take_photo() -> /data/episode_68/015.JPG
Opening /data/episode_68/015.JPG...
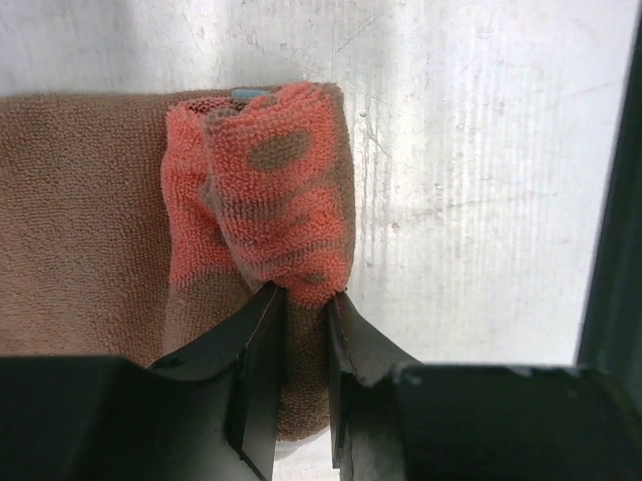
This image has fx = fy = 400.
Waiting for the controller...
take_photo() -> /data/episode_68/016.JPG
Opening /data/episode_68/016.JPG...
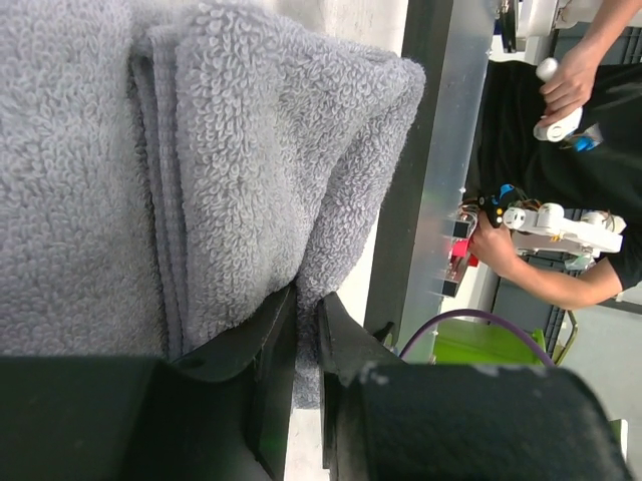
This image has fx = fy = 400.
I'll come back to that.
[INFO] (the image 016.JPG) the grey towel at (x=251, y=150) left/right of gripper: Left.
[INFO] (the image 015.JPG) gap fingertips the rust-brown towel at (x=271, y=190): 0.048 m.
